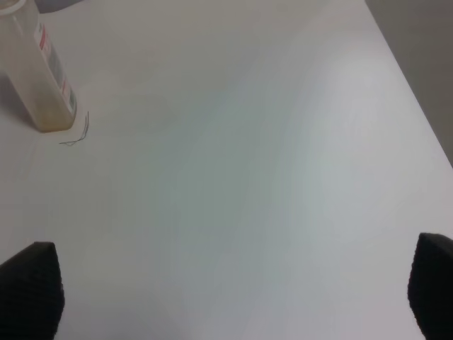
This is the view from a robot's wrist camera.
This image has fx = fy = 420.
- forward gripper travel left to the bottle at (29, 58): 309 millimeters
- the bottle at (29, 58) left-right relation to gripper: left
